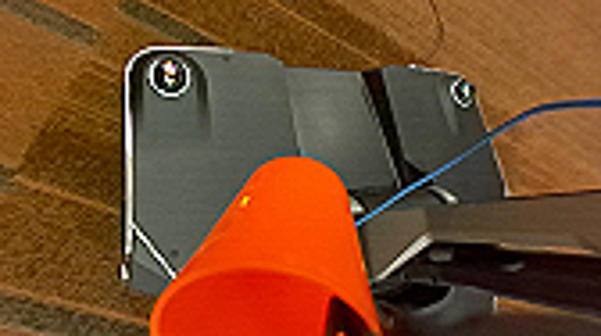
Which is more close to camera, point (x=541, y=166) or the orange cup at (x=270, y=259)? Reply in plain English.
Measured from the camera, the closer of point (x=541, y=166) and the orange cup at (x=270, y=259) is the orange cup at (x=270, y=259).
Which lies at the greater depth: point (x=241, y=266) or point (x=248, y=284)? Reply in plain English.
Of point (x=241, y=266) and point (x=248, y=284), the more distant from the viewpoint is point (x=248, y=284).
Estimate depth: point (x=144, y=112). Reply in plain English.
The camera depth at point (x=144, y=112) is 0.419 meters.
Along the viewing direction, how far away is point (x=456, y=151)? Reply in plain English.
Point (x=456, y=151) appears at a camera distance of 0.600 meters.
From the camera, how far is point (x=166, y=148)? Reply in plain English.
The photo places point (x=166, y=148) at a depth of 0.417 meters.
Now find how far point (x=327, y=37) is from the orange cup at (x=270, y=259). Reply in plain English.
The Euclidean distance from the orange cup at (x=270, y=259) to point (x=327, y=37) measures 0.915 meters.
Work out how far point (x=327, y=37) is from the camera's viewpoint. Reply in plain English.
The camera's distance to point (x=327, y=37) comes out to 0.913 meters.
